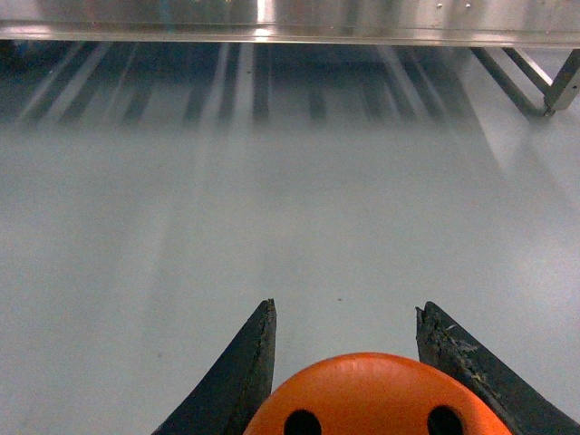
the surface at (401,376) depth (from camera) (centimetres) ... 6.5
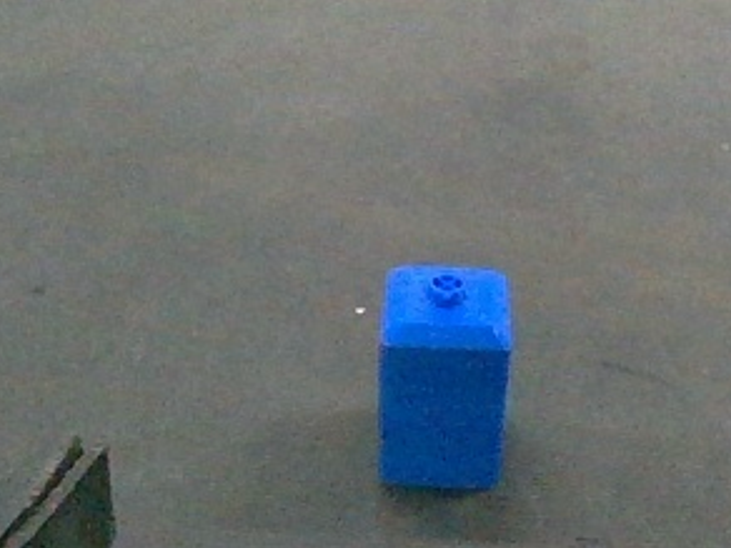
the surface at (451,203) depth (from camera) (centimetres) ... 56.3
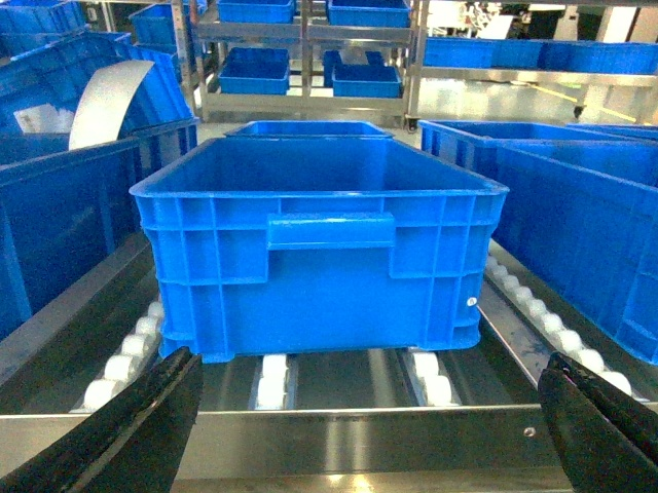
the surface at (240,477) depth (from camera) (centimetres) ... 32.5
